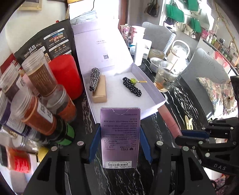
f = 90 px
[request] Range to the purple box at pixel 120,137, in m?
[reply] 0.110
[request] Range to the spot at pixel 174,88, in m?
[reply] 0.376
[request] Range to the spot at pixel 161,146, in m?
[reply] 0.071
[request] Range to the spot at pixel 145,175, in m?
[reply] 0.190
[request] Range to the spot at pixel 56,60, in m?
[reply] 0.219
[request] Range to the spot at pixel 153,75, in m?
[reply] 0.418
